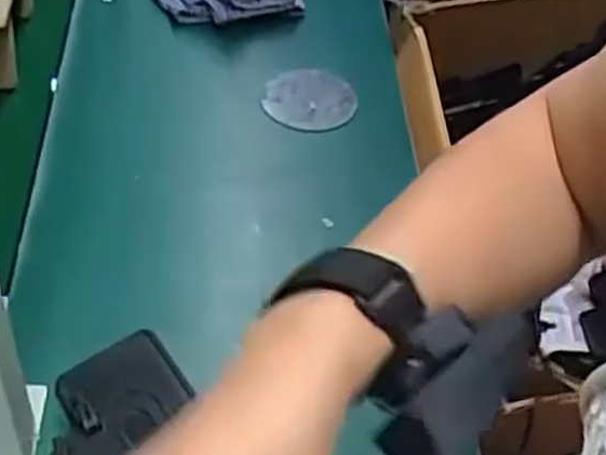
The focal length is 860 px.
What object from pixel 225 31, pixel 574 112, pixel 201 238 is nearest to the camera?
pixel 574 112

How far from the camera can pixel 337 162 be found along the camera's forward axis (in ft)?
2.724

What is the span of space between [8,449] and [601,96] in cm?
40.4

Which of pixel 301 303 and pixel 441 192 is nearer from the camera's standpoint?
pixel 301 303

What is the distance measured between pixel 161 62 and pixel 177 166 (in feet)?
0.526

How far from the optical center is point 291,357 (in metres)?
0.293

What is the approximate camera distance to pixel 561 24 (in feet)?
3.213

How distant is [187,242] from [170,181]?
6.9 centimetres

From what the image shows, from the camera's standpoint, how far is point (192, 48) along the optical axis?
90.3 centimetres

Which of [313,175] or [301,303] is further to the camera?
[313,175]

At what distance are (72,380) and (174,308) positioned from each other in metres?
0.123

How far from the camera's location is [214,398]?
29.9 cm

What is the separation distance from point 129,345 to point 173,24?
1.431 feet

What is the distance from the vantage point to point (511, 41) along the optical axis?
0.968 meters

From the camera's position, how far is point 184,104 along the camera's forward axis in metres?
0.831

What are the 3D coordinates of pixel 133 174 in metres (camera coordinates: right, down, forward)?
(-0.149, -0.046, 0.753)

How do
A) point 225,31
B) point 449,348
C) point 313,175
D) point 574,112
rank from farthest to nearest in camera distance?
point 225,31 → point 313,175 → point 574,112 → point 449,348

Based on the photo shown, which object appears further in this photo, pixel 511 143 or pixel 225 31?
pixel 225 31

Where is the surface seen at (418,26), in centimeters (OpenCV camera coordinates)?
(11.9, -20.8, 89.6)

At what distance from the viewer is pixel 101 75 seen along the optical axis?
0.879 metres

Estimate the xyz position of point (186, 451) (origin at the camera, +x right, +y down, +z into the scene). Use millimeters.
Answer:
(-38, 73, 279)

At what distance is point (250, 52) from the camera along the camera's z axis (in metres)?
0.901

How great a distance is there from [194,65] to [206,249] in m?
0.242
